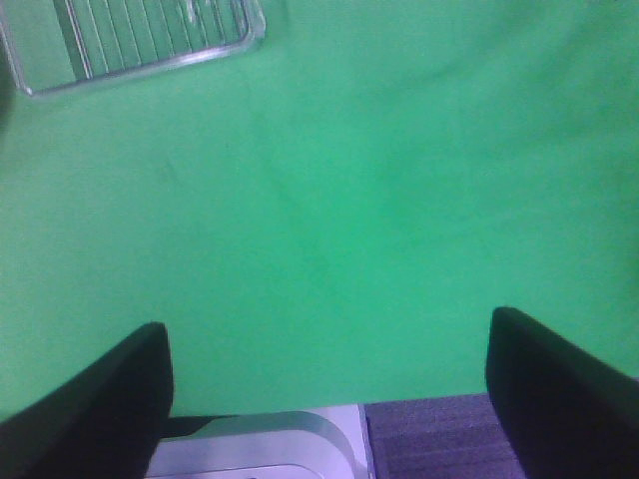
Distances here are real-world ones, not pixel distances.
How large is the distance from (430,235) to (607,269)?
105 millimetres

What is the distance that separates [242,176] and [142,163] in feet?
0.215

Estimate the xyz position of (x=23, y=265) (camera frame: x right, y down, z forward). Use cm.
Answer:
(-20.0, 3.0, 34.1)

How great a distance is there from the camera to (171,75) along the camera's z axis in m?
0.310

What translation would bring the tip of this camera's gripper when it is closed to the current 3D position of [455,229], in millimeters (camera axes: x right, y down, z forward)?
(83, -27, 186)

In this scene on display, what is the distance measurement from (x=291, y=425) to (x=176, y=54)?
0.248m

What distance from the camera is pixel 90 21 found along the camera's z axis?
1.010 feet

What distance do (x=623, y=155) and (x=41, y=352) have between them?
0.394 metres

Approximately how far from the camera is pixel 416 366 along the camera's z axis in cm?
32.2

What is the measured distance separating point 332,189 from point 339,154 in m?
0.022

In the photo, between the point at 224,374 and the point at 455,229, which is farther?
the point at 224,374

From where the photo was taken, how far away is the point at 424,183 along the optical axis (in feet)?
0.997

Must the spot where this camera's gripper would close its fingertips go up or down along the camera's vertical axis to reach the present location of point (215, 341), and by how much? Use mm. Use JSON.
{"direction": "down", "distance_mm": 49}

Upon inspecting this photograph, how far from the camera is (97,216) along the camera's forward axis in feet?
1.083

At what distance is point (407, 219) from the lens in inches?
12.14

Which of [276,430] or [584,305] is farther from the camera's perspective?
[276,430]

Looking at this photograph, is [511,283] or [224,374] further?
[224,374]

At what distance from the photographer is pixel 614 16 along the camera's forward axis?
0.919ft

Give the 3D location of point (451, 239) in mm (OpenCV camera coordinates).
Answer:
(82, 11, 307)

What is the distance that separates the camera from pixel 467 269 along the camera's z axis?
0.309 metres

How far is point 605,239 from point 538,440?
0.786 feet

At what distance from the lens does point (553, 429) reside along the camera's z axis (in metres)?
0.091

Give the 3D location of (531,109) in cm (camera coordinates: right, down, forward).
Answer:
(12.3, -6.5, 29.2)

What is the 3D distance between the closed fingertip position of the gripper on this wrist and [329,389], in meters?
0.225

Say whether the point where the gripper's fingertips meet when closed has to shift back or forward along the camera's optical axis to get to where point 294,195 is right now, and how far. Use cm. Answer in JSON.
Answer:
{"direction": "forward", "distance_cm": 19.3}
